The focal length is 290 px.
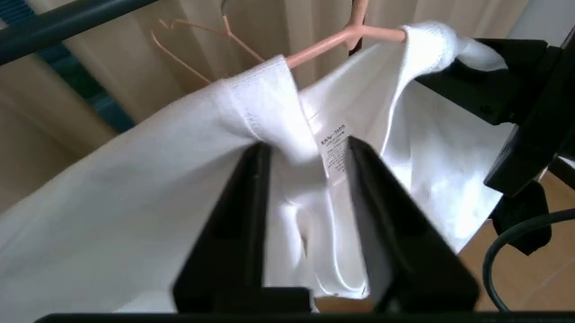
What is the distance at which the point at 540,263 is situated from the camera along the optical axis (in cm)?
116.0

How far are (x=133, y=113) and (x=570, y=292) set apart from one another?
5.199ft

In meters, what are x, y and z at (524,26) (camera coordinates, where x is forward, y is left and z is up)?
(1.034, -0.858, 0.489)

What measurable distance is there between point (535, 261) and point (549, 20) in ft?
3.03

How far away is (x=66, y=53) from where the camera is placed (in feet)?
1.44

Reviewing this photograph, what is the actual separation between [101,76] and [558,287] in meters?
1.62

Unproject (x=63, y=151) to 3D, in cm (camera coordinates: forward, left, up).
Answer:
(60.4, 46.3, 2.4)

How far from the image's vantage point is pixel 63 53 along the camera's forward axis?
43.8cm

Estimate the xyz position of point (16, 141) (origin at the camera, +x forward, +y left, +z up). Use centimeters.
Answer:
(52.4, 48.6, 3.9)

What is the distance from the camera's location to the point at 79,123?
559mm

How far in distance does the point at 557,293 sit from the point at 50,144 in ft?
5.49

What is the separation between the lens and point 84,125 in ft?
1.86

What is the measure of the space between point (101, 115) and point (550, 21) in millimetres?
1453

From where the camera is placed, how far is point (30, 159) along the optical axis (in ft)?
1.83

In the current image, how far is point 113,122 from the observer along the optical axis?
1.932 feet

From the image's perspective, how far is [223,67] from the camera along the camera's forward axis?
643 mm

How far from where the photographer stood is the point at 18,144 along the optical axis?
1.731 feet

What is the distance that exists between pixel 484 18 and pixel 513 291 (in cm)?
101.1
